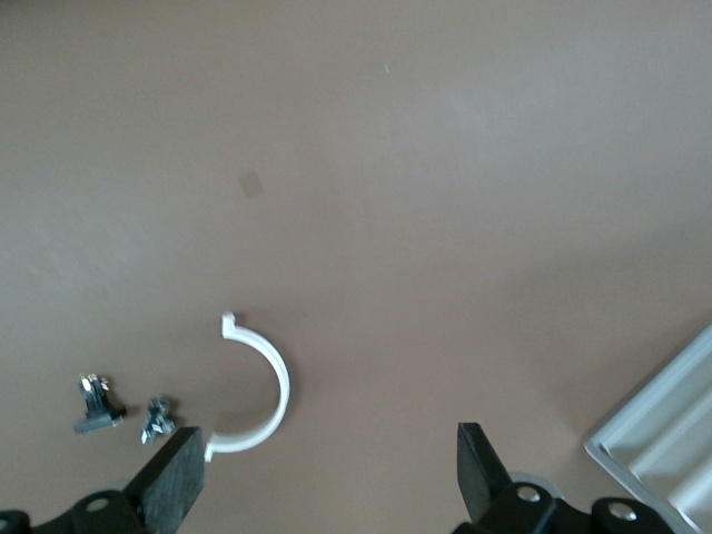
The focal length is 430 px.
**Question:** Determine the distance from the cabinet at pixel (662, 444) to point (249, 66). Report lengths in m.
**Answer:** 0.664

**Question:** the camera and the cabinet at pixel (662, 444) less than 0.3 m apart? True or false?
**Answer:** false

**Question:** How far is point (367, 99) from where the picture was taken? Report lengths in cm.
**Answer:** 52.3

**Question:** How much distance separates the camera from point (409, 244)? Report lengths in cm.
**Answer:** 54.6

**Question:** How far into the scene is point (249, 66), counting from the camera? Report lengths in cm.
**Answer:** 51.5

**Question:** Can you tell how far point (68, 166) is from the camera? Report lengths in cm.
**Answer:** 52.4

